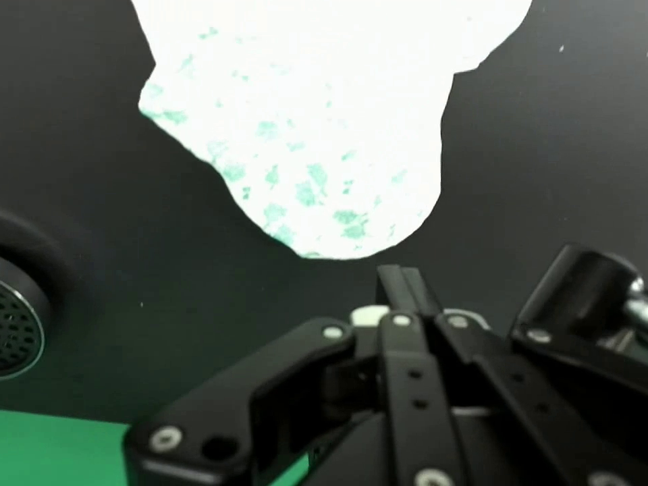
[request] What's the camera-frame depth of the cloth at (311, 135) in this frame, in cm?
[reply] 21.6 cm.
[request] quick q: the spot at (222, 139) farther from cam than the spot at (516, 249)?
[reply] Nope.
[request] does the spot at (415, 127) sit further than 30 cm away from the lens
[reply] Nope.
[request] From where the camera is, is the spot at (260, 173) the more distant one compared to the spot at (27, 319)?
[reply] Nope.
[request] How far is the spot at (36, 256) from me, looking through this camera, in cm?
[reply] 29.5 cm.
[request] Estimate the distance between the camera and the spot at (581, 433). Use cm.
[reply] 8.1 cm.
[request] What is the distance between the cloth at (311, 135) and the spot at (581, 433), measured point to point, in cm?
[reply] 16.3 cm.
